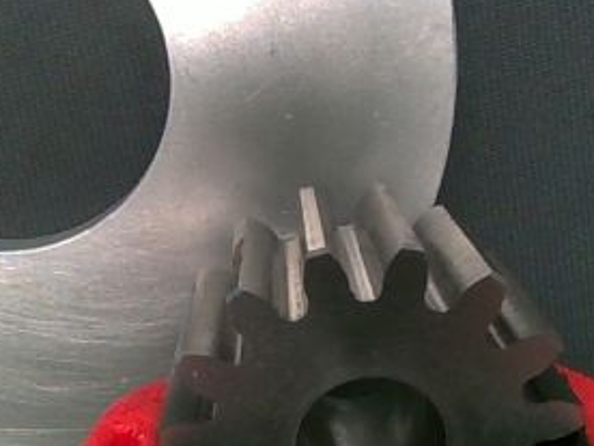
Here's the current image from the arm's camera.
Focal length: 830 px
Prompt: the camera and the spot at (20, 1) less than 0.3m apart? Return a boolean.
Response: true

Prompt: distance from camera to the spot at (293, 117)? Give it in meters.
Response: about 0.124m

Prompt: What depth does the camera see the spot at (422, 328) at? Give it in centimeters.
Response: about 7.8cm

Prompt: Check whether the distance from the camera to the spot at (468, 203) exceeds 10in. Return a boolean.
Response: false

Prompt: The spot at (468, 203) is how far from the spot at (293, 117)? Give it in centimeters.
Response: about 3.3cm

